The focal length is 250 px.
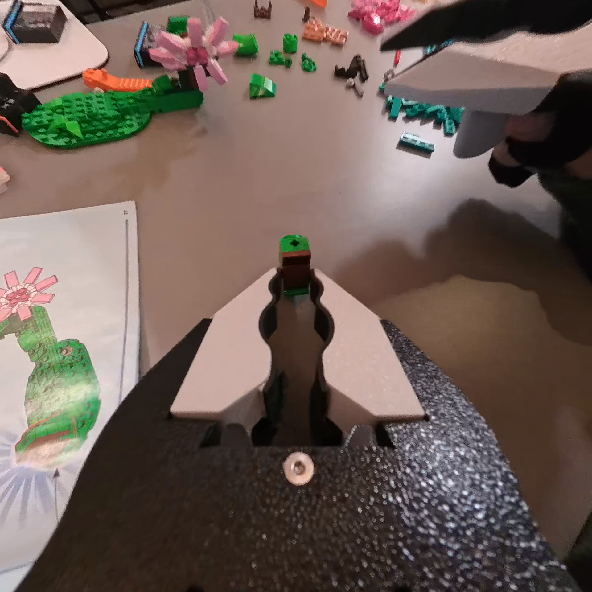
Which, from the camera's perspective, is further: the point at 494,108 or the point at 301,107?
the point at 301,107

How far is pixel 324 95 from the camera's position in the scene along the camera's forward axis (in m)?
0.252

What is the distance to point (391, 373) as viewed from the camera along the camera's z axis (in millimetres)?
74

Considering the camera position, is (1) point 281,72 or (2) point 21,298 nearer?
(2) point 21,298

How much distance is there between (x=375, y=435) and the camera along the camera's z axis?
0.207ft

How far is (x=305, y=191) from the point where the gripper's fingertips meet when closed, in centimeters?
8.5

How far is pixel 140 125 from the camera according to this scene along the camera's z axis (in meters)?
0.214

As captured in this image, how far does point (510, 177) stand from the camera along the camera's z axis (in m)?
0.188

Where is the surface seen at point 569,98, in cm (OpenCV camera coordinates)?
(11.0, -8.0, 10.0)

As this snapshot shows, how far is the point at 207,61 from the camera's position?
19.6 cm

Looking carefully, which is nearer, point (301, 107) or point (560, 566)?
point (560, 566)

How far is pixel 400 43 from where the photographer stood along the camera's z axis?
12.3 centimetres

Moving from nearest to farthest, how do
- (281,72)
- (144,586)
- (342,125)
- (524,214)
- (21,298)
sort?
(144,586)
(21,298)
(524,214)
(342,125)
(281,72)

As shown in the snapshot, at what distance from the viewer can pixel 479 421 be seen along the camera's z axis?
0.062 m

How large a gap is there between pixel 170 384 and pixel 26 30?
1.301 feet

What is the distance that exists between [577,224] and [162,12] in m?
0.477

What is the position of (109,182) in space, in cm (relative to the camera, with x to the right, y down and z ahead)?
(-14.4, -8.8, 19.2)

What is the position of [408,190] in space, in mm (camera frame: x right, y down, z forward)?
(95, -89, 209)

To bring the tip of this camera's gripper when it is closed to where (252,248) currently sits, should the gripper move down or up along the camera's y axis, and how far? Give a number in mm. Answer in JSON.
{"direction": "up", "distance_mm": 19}

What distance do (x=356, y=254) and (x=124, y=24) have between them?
0.375 meters

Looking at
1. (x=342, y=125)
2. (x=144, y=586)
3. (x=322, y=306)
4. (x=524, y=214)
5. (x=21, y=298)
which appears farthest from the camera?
(x=342, y=125)

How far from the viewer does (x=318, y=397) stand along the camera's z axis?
0.142 metres

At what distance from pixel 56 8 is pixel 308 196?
340 mm

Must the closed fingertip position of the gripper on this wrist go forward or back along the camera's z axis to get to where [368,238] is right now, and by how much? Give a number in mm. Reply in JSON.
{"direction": "forward", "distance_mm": 35}

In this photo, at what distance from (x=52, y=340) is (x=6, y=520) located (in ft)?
0.264

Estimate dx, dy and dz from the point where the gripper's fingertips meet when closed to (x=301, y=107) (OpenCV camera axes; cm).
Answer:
(0.5, -16.9, 9.0)

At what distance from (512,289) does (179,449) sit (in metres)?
0.221
